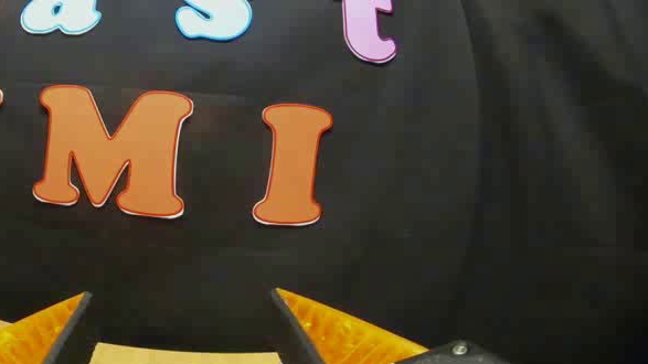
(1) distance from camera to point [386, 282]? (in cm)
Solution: roughly 93.1 cm
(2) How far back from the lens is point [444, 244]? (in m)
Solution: roughly 0.979 m
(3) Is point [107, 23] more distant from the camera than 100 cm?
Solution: no
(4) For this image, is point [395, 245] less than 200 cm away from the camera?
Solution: yes
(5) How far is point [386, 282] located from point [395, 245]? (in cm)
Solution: roughly 11.7 cm
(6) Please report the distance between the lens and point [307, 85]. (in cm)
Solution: roughly 82.5 cm
